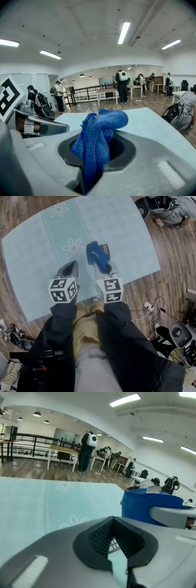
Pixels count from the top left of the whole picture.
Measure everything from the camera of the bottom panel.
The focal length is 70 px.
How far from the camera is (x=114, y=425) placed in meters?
2.98

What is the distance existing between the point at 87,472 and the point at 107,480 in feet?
3.30

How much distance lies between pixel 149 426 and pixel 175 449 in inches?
87.74

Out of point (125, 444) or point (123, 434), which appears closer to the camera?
point (123, 434)

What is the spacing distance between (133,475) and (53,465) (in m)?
5.08

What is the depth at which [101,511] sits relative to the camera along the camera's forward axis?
0.43 metres

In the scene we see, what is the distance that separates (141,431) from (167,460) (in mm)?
2586

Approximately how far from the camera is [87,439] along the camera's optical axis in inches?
81.62

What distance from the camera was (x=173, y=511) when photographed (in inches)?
2.75

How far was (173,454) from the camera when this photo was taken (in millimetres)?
2389

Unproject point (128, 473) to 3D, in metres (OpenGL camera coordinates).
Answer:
(2.355, 1.260, -4.993)

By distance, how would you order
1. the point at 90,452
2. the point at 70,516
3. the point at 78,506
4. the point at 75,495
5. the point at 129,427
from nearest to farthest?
1. the point at 70,516
2. the point at 78,506
3. the point at 75,495
4. the point at 90,452
5. the point at 129,427

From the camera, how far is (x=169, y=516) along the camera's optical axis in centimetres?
7.4

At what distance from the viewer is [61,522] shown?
30.5 cm

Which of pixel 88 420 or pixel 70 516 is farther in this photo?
pixel 88 420

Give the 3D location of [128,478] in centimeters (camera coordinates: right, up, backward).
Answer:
(230.6, 88.6, -501.0)

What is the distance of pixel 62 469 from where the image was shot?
2.56 m

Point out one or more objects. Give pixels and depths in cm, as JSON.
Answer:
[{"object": "cloth", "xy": [148, 503], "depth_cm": 11.3}]
